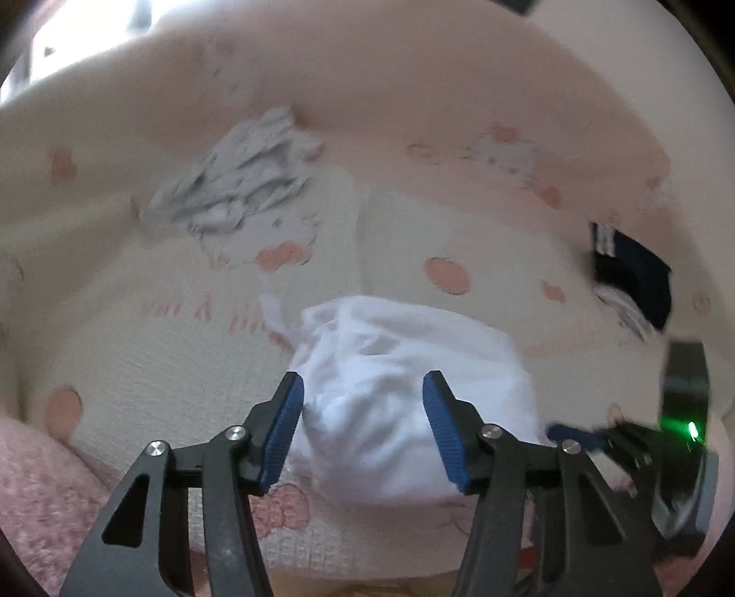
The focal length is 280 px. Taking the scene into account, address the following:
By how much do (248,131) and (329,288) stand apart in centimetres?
31.8

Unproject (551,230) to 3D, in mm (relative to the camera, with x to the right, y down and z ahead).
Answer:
(400, -162, 492)

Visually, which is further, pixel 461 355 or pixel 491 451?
pixel 461 355

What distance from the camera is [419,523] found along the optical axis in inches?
6.48

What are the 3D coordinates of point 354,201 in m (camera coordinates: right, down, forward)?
(-0.012, -0.143, 0.368)

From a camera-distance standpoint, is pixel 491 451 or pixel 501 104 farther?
pixel 501 104

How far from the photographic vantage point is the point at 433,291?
303mm

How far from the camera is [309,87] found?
0.426 meters

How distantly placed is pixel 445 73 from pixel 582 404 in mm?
610

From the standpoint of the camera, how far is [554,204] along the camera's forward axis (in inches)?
23.26

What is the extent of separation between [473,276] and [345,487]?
29.1 cm

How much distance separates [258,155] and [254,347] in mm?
277

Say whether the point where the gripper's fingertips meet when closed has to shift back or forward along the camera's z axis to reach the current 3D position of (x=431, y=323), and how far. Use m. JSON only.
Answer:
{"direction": "forward", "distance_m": 0.050}

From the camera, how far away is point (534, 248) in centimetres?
42.4

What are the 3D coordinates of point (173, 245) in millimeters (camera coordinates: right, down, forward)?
(-210, -67, 259)

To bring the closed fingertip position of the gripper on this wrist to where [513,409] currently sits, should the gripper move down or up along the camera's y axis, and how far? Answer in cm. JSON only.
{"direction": "down", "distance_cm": 2.5}

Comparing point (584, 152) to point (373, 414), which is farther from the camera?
point (584, 152)

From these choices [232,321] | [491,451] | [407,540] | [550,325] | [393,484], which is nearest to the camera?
[491,451]

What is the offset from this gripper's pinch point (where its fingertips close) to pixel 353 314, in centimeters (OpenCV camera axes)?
(-0.5, -3.0, 4.6)

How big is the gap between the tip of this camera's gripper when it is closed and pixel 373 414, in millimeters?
19

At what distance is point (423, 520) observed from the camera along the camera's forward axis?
0.166 metres

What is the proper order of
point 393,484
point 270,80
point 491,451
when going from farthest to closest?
1. point 270,80
2. point 393,484
3. point 491,451

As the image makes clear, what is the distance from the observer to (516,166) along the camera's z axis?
1.770 feet

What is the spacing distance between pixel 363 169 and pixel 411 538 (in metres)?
0.482

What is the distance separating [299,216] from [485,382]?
275 millimetres

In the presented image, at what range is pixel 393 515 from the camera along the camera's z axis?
166 millimetres

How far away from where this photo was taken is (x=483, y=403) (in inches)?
5.87
